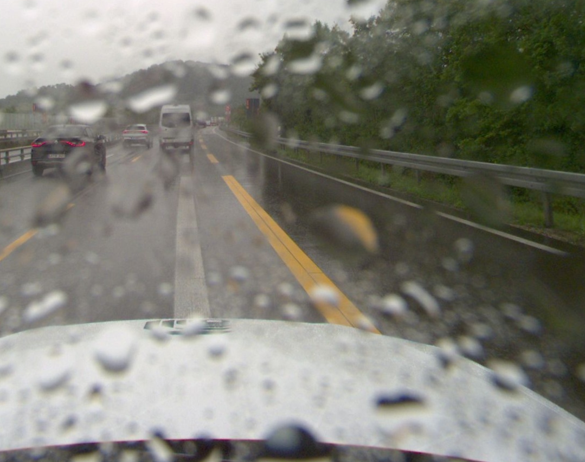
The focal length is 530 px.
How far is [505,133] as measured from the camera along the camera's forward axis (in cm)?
1522

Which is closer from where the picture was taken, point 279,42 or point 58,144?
point 58,144

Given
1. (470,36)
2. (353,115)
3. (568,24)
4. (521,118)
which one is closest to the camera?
(568,24)

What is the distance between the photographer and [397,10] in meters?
21.6

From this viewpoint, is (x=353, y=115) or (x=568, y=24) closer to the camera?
(x=568, y=24)

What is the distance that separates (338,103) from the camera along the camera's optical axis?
30743 mm

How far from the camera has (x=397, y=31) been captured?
2201 centimetres

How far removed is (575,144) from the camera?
13.2 meters

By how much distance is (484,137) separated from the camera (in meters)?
16.4

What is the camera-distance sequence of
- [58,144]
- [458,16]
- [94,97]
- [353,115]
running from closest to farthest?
1. [58,144]
2. [458,16]
3. [353,115]
4. [94,97]

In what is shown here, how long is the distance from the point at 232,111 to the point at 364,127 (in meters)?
43.5

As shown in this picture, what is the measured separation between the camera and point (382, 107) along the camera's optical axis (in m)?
24.1

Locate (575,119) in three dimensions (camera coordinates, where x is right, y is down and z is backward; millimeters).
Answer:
(6081, -2578, -12998)

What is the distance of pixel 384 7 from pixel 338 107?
1070cm

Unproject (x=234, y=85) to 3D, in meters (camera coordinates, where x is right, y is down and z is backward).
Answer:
(-7.55, -18.45, -66.34)

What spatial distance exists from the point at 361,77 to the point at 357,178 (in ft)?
39.1

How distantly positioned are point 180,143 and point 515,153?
1730 cm

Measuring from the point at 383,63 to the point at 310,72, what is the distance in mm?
13600

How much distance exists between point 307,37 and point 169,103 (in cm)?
1971

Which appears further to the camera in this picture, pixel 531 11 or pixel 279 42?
pixel 279 42

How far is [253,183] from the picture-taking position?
68.9m

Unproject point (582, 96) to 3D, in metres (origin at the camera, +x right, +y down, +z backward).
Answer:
(5.99, -2.93, -12.41)

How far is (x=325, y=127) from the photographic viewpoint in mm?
31710
